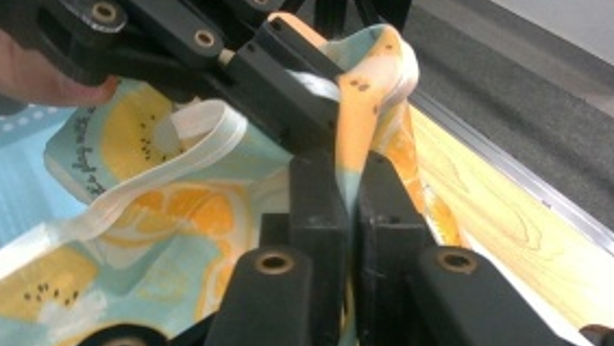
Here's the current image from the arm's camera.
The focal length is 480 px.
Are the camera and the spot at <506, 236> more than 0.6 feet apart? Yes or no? Yes
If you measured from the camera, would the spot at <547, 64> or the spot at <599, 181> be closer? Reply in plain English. Going with the spot at <599, 181>.
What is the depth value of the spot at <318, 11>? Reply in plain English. 5.3 feet or so.
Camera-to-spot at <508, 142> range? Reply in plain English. 4.6 feet.
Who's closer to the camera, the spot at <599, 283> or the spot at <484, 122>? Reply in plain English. It looks like the spot at <599, 283> is nearer.
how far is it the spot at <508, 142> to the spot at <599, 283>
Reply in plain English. Estimated: 3.4 feet.
